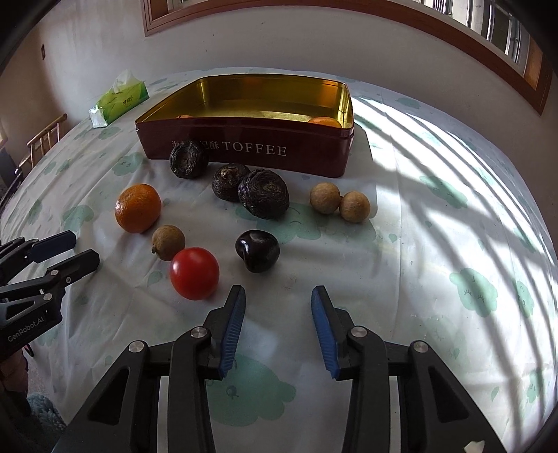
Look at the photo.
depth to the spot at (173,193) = 18 cm
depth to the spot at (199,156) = 17 cm
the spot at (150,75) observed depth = 66 cm
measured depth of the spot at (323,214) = 16 cm
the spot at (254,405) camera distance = 9 cm
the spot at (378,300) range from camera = 12 cm
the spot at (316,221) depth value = 16 cm
